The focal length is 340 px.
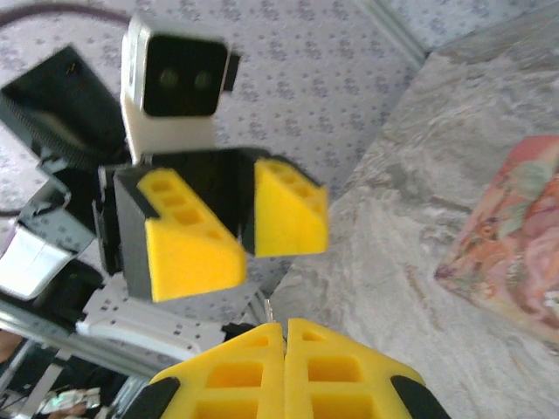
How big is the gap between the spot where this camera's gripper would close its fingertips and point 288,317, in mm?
610

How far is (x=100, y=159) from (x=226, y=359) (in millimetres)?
183

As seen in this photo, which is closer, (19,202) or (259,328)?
(259,328)

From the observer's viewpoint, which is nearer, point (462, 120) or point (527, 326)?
point (527, 326)

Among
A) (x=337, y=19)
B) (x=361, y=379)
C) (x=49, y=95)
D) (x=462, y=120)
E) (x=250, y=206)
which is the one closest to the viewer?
(x=361, y=379)

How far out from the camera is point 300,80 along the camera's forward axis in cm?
78.3

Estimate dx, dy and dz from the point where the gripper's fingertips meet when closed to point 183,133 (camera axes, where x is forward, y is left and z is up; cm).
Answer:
(7.1, 4.8, 7.2)

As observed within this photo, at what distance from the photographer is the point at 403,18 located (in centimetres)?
79.4

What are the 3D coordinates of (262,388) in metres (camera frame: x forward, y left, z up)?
(0.061, 0.003, -0.032)

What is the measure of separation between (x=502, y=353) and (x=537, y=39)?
0.493 m

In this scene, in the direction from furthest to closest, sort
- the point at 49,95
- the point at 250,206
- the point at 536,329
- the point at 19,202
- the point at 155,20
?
the point at 19,202 > the point at 536,329 > the point at 49,95 > the point at 250,206 > the point at 155,20

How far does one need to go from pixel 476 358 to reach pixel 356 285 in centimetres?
22.9

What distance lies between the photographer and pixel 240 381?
74 mm

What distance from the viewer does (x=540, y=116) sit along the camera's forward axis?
450 millimetres

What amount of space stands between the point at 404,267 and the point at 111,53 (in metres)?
0.662

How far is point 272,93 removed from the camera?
2.521ft

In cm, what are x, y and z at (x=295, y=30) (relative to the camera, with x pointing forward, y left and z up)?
(75.9, -3.2, 39.9)

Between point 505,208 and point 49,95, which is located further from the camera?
point 505,208

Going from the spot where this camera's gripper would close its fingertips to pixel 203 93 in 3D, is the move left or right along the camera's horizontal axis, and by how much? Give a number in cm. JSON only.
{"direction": "left", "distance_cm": 3.7}

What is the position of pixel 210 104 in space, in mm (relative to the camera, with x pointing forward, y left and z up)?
(164, 34, 51)

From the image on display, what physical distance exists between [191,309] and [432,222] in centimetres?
57.3

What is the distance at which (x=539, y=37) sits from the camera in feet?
1.757

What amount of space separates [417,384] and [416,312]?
16.58 inches

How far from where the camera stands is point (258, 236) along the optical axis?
16.8 cm

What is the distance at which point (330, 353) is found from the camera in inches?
2.86

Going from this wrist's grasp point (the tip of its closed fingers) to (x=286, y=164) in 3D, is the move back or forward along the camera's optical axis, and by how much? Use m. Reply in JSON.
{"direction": "forward", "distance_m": 0.082}

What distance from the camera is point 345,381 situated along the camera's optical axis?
0.241ft
